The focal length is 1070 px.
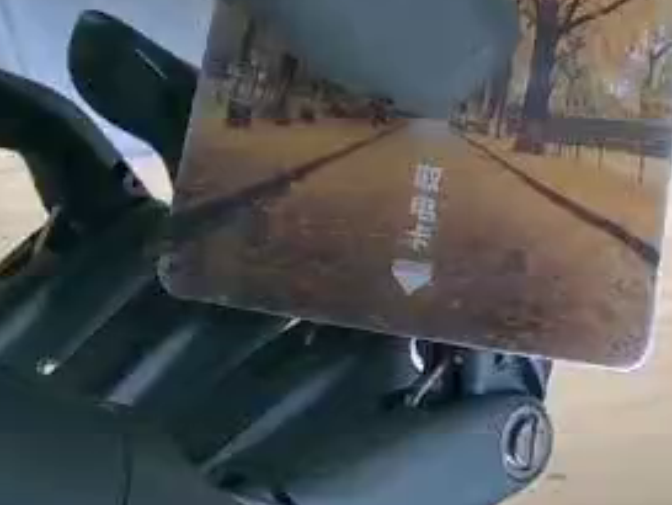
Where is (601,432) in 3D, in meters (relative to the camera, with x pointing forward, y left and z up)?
(0.330, -0.084, -0.057)

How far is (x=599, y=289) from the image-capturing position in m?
0.120

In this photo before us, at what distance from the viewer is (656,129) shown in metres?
0.119

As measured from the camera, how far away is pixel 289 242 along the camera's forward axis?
4.80 inches

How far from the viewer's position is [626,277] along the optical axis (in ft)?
0.392

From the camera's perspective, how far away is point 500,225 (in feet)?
0.394

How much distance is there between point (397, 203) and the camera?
12.1cm

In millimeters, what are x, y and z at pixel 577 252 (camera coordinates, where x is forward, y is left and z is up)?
(120, -28, 0)

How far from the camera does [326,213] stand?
0.121m

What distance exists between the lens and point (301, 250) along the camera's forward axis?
0.122 m

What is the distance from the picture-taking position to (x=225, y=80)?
0.122 metres
